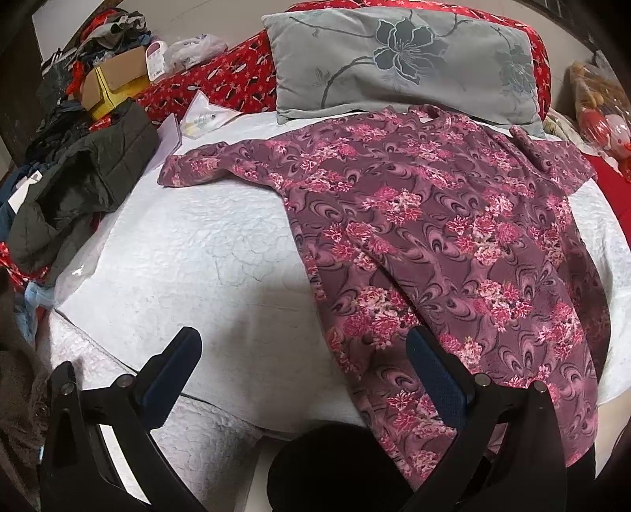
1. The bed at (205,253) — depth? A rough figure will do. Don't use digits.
Twenty-six centimetres.
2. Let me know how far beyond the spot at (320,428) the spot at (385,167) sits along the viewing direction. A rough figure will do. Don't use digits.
Ten centimetres.
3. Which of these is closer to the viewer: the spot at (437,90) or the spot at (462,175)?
The spot at (462,175).
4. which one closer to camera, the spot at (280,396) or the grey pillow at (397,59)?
The spot at (280,396).
